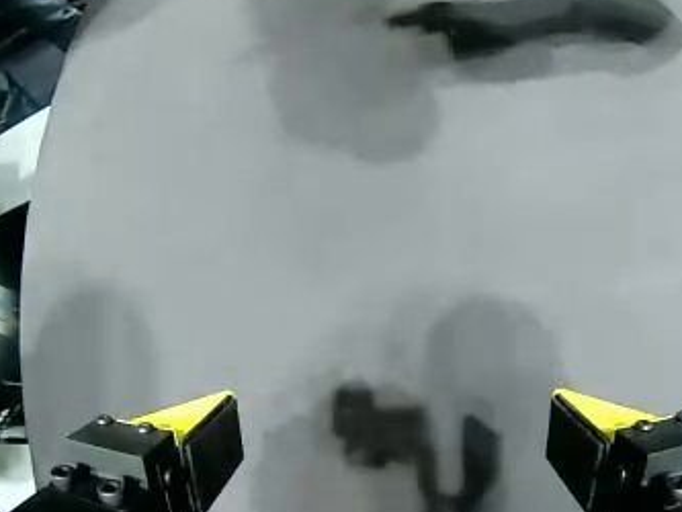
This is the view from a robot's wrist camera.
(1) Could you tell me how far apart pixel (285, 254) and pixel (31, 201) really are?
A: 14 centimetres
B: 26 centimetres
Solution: B
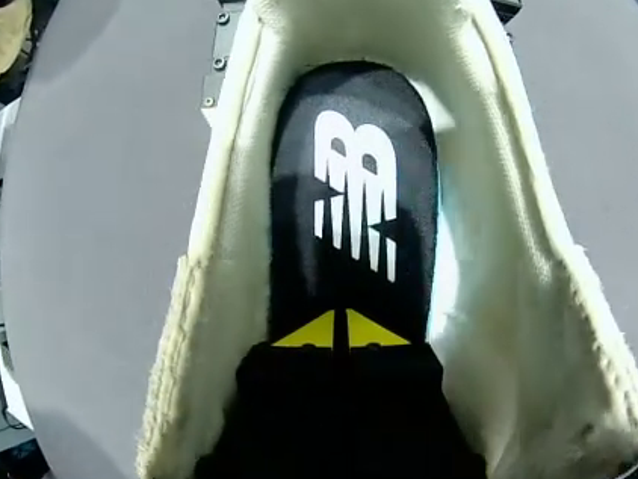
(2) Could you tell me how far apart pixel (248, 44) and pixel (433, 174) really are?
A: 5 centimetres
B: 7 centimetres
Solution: B
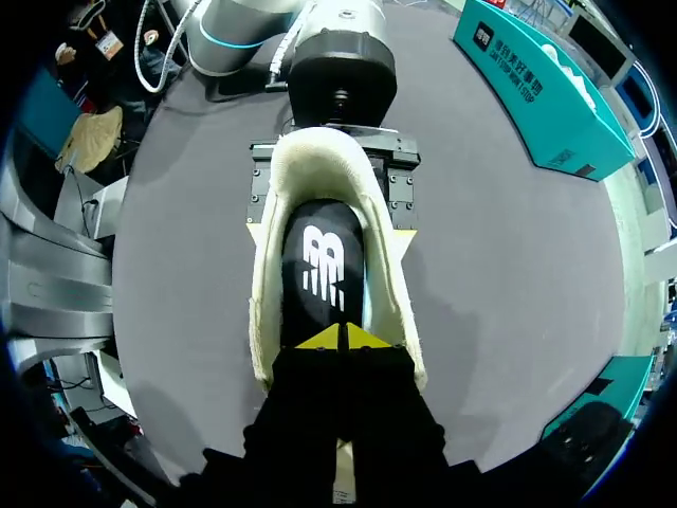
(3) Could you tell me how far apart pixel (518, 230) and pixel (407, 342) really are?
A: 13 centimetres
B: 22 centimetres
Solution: B
